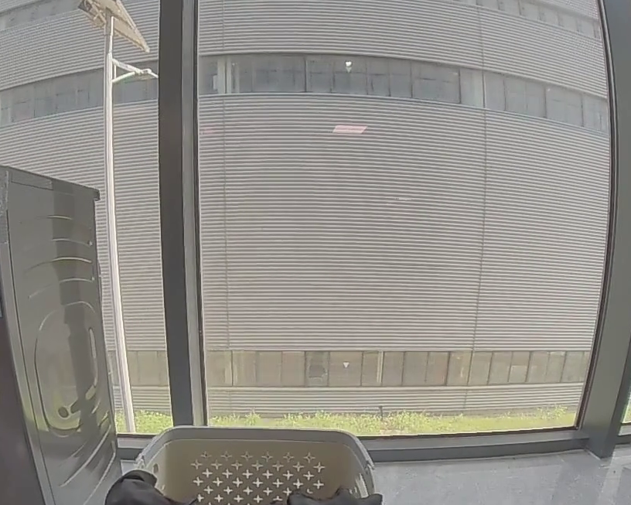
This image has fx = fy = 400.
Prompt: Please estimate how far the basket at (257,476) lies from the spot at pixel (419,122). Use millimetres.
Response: 1085mm.

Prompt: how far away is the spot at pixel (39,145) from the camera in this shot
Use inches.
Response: 44.1in.

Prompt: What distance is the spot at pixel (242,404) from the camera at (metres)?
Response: 1.210m.

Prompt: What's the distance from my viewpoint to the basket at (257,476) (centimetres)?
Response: 68.1cm.

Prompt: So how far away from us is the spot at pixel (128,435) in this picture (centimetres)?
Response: 116.4cm.

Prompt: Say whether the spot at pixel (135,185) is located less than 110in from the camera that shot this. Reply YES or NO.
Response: YES.

